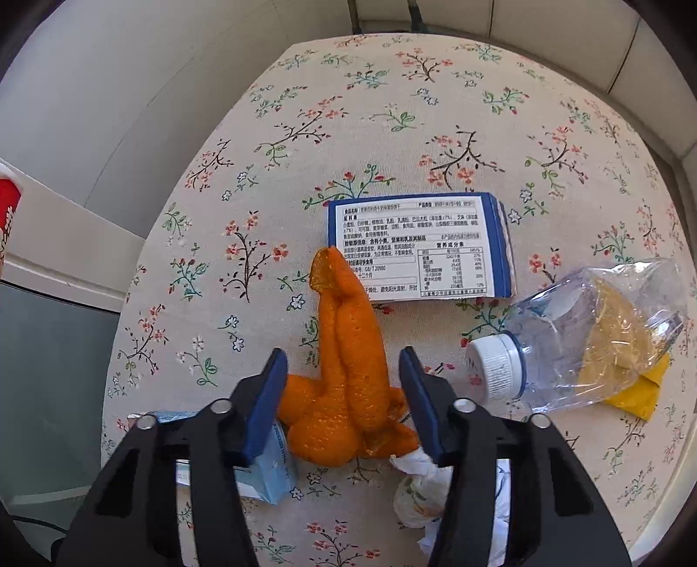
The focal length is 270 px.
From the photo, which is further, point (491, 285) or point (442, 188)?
point (442, 188)

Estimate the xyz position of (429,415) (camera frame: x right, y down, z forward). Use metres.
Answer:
(0.027, 0.040, 0.074)

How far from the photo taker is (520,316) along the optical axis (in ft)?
0.35

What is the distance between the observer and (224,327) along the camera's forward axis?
0.16 metres

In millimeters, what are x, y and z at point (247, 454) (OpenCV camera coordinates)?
(-27, 47, 62)

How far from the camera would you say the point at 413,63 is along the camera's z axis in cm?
17.0

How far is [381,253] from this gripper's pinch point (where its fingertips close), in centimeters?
5.7

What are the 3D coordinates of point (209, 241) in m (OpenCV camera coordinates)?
(-0.097, -0.034, 0.177)

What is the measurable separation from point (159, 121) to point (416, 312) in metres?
0.40

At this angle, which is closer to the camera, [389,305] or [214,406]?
[214,406]

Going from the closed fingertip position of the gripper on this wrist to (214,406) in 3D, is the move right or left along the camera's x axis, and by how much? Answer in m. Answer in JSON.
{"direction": "left", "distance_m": 0.042}

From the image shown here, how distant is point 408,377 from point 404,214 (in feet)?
0.26

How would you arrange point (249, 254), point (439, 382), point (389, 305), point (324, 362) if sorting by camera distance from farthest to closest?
point (249, 254) → point (389, 305) → point (324, 362) → point (439, 382)

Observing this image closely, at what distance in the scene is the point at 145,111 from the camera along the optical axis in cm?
22.3

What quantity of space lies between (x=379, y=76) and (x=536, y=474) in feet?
0.88

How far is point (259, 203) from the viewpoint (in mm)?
174

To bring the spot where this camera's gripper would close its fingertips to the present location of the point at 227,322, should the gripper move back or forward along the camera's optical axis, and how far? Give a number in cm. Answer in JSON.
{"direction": "forward", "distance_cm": 3.2}

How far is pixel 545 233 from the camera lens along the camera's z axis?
0.428 ft

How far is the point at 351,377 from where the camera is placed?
108 millimetres

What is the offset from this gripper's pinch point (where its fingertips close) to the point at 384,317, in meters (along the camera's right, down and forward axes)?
(0.021, -0.021, 0.015)

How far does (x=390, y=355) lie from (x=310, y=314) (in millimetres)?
50

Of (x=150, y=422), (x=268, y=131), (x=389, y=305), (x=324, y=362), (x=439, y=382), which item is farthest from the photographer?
(x=268, y=131)

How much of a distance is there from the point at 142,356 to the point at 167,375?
3.7 centimetres

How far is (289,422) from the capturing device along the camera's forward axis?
120mm

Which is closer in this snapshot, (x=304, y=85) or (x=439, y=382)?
(x=439, y=382)

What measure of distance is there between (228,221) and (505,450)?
0.664 feet

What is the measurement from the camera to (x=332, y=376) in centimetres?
11.0
